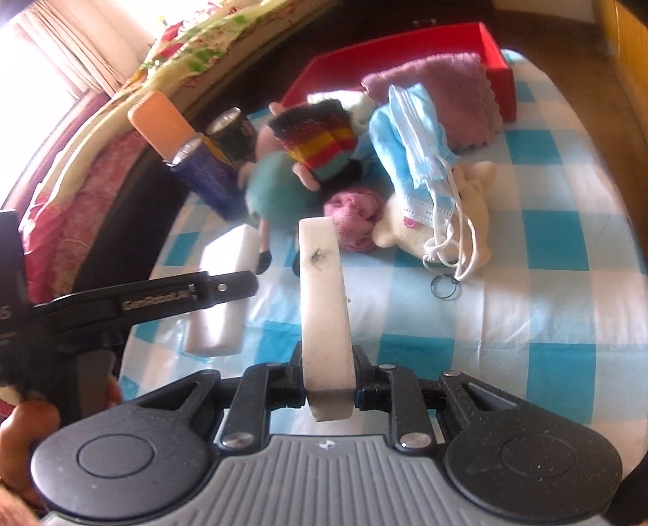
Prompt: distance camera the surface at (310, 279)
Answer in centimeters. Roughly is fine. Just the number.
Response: 13

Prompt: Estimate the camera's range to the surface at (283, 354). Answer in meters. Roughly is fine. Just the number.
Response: 0.24

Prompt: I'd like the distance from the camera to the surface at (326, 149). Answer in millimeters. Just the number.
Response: 228

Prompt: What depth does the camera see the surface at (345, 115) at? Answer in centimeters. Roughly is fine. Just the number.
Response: 24

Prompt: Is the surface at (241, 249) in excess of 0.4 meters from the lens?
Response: No.

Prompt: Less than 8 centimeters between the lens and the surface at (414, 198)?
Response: No.

